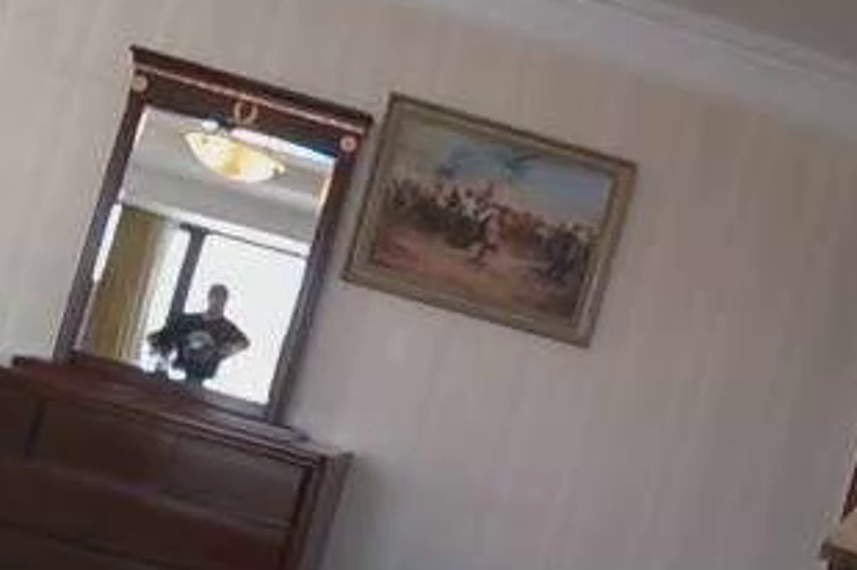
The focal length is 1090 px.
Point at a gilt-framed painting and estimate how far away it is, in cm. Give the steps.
Pixel: (493, 222)
Edges: (368, 186), (611, 254)
Span in pixels = √((611 - 368)² + (254 - 186)²) = 252 px
Physical span ≈ 79.5 cm
Distance = focal length · physical span / span in pixels = 1090 · 79.5 / 252 = 343.9 cm
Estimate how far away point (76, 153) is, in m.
3.349
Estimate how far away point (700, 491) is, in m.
3.518
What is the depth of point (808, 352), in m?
3.544
